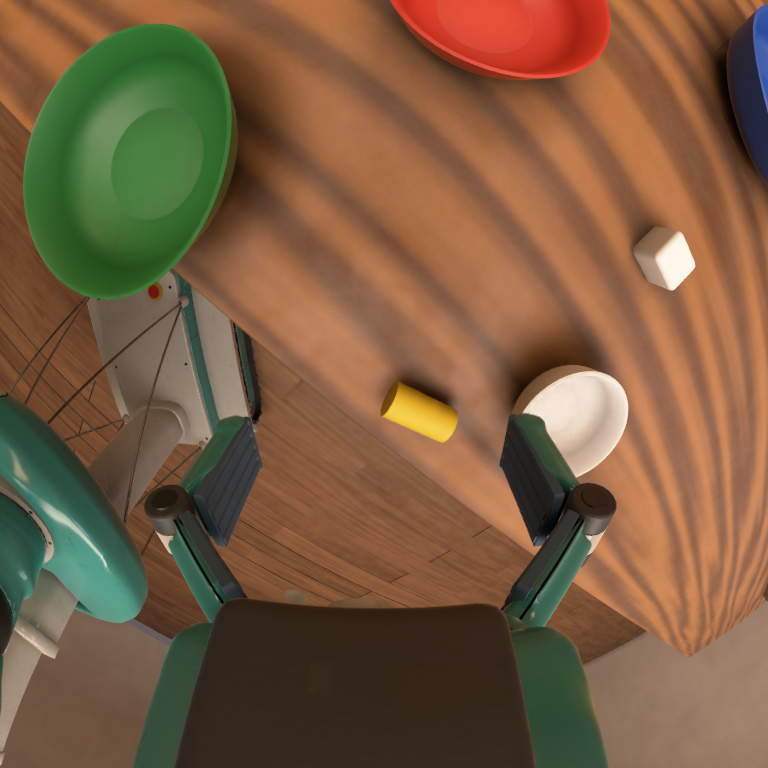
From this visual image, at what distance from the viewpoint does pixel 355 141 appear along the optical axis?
6.49 inches

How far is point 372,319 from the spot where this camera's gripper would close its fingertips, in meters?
0.099

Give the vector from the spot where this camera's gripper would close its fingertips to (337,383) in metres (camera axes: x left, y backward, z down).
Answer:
(0.029, -0.099, -0.022)

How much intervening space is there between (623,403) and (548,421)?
0.058m

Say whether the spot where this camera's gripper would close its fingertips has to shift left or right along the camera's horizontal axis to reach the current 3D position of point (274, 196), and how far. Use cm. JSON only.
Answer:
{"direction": "left", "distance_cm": 6.0}

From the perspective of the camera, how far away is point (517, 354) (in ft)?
0.732

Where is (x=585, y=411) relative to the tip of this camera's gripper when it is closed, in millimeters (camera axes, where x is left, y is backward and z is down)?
(-148, -98, -2)

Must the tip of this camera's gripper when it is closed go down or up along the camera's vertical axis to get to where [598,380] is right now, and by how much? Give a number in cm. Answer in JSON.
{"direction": "up", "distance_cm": 2.4}

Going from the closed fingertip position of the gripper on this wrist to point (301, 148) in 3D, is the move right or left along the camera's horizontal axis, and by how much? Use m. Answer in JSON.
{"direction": "left", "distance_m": 0.044}

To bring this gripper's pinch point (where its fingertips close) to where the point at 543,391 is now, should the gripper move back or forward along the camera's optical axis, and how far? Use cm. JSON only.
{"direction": "forward", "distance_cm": 5.7}

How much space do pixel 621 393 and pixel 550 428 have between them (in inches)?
2.47

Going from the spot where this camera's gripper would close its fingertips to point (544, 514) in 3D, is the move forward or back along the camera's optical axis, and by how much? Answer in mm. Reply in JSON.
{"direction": "back", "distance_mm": 41}

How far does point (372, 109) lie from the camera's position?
6.13 inches

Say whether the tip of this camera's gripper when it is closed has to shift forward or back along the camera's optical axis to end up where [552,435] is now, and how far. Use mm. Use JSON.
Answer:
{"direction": "forward", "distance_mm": 109}

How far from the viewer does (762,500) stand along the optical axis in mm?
332

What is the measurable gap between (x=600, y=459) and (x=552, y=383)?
82mm

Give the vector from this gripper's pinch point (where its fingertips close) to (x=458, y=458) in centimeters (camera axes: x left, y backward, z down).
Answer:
(-5.8, -12.8, 3.4)

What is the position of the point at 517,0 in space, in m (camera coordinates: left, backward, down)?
(-0.077, -0.110, -0.221)

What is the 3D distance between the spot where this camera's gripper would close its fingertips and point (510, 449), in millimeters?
49

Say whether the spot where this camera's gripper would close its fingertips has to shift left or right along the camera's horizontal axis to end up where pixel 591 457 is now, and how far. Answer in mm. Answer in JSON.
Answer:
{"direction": "right", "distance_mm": 150}
